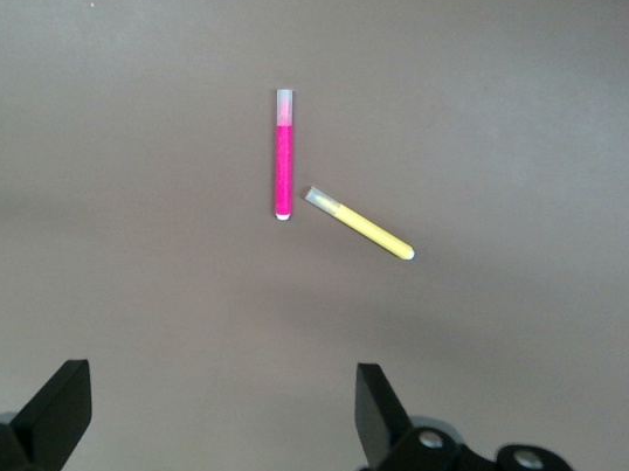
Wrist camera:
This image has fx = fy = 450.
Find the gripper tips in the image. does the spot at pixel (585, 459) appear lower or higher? lower
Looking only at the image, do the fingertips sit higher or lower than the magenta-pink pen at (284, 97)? lower
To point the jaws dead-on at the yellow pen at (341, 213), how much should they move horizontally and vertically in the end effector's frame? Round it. 0.10 metres right, then 0.02 metres up
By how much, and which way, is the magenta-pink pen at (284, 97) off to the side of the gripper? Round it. 0.04 metres right
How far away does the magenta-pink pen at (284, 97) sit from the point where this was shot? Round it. 0.45 metres
